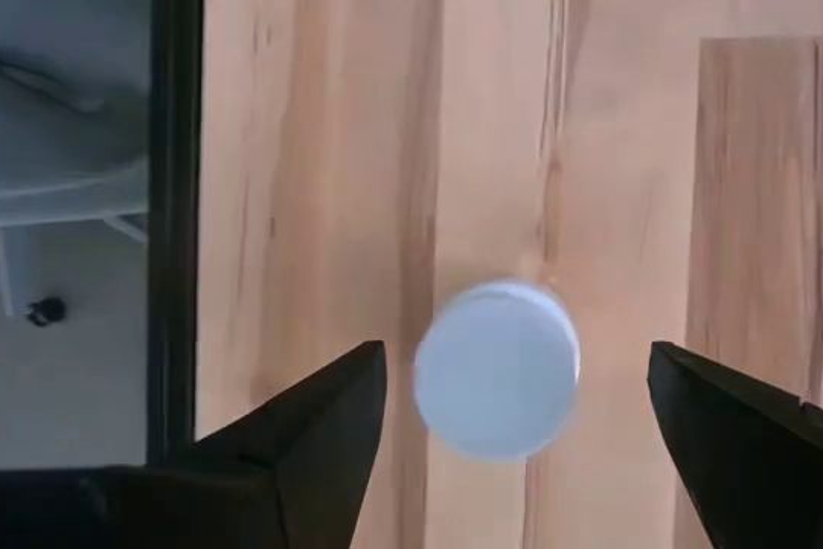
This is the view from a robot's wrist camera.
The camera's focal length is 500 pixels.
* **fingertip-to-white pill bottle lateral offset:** 0.6 cm to the left
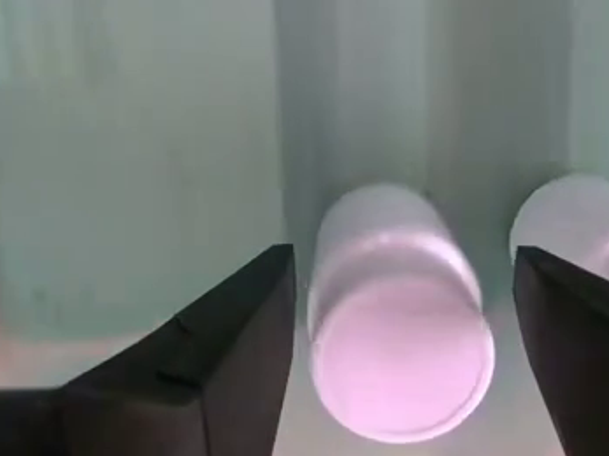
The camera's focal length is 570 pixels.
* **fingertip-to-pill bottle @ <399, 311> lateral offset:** 0.4 cm to the left
